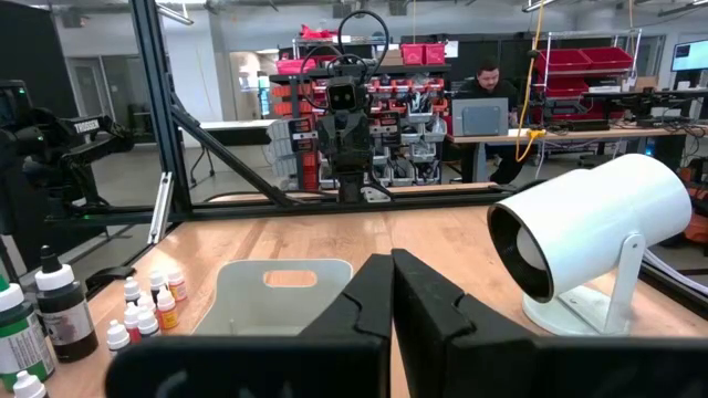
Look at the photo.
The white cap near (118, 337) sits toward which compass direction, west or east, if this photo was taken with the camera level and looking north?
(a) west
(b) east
(a)
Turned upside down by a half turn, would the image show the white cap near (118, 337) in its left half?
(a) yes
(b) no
(b)
